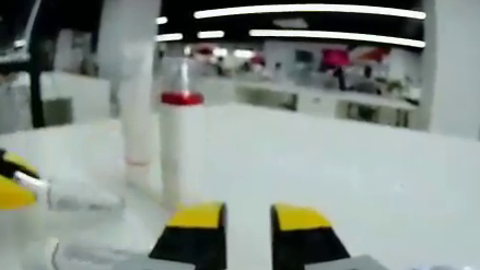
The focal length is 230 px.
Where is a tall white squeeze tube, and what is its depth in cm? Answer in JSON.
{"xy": [182, 109], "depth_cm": 21.9}
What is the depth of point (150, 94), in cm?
26.5
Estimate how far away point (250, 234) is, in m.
0.204
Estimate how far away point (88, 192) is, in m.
0.223
